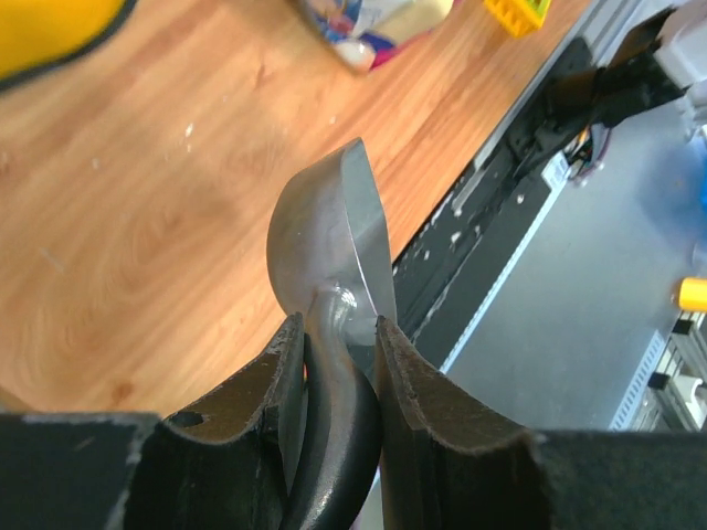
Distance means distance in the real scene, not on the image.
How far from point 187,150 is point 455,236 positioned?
286 millimetres

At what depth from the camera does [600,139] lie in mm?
639

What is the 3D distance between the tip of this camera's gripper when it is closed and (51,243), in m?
0.26

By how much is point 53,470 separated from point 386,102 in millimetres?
455

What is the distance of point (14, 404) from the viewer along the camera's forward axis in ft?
0.99

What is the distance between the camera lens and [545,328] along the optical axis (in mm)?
602

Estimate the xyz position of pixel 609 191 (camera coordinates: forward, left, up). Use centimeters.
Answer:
(66.4, -35.5, 10.2)

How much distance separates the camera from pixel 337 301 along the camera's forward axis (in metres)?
0.16

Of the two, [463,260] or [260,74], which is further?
[463,260]

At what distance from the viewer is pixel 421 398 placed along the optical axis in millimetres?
86

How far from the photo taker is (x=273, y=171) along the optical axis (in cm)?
39.4

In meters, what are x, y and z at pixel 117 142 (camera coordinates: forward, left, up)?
(0.329, 0.164, 0.085)

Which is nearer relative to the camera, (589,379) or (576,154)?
(576,154)

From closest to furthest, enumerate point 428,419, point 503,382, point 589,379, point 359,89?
point 428,419 < point 359,89 < point 503,382 < point 589,379

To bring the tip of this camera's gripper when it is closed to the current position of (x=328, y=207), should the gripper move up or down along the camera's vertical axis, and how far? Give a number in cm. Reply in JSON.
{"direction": "up", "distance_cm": 3.9}

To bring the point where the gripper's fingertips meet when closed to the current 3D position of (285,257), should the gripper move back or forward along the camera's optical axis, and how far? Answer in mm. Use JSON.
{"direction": "forward", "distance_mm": 27}

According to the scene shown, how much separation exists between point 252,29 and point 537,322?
456 mm

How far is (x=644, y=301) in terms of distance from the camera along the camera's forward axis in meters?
0.74

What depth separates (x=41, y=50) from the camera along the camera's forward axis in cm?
29.0

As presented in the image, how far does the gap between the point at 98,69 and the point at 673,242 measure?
833mm

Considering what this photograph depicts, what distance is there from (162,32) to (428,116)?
0.836 ft

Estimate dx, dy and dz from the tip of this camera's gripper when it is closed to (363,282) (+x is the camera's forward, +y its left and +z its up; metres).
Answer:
(0.015, -0.007, 0.013)

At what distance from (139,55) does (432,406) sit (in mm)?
346

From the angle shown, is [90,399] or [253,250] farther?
[253,250]

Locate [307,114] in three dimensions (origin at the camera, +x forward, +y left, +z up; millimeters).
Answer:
(408, 39, 128)

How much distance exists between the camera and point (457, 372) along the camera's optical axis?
0.52m

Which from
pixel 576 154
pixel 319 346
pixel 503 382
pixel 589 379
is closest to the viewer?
pixel 319 346
